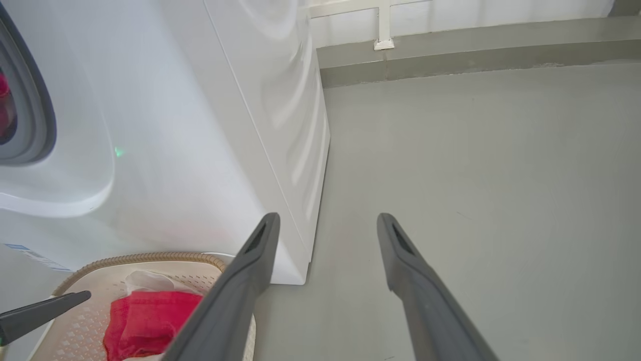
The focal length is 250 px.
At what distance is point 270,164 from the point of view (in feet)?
0.915

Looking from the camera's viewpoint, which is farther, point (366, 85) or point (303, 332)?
point (366, 85)

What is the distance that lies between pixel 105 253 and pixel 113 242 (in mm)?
84

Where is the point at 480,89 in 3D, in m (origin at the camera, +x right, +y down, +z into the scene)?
(0.496, -0.282, 0.737)

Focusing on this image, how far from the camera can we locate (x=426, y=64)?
81.2 centimetres

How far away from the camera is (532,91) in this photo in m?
0.687

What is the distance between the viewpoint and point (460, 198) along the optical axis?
49.0 centimetres

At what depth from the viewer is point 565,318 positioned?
0.322m

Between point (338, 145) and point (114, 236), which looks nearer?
point (114, 236)

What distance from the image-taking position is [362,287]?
1.342 feet

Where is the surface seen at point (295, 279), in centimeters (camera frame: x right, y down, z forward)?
(-3.9, 16.3, 40.8)

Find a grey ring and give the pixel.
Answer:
(42, 126)

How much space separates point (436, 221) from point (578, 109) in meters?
0.538

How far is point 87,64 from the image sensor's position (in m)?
0.160

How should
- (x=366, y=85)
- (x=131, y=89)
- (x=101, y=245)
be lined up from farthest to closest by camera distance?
(x=366, y=85) → (x=101, y=245) → (x=131, y=89)

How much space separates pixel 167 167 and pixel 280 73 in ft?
0.595

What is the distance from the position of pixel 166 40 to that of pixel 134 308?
1.284 feet

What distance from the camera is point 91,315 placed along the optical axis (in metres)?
0.363
